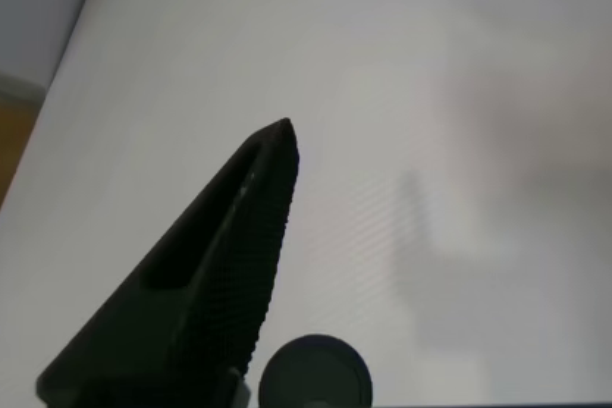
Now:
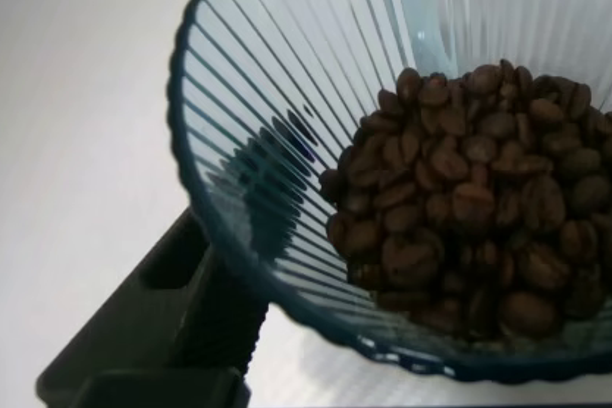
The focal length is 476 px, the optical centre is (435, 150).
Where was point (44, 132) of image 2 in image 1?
out of view
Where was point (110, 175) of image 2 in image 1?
out of view
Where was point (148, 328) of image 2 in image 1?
on the gripper
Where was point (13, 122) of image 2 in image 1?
out of view
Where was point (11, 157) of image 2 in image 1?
out of view
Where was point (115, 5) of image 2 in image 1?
out of view
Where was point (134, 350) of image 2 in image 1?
on the gripper
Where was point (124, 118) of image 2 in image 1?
out of view
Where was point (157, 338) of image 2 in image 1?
on the gripper
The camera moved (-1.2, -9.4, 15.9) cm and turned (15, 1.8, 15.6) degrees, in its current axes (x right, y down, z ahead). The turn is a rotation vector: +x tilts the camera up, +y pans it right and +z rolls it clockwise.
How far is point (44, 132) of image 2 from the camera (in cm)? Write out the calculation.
Same point in image 1: out of view, so can't triangulate
Depth ≈ 18.7 cm
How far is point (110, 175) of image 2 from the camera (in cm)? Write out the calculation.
Same point in image 1: out of view, so can't triangulate
Depth ≈ 17.7 cm
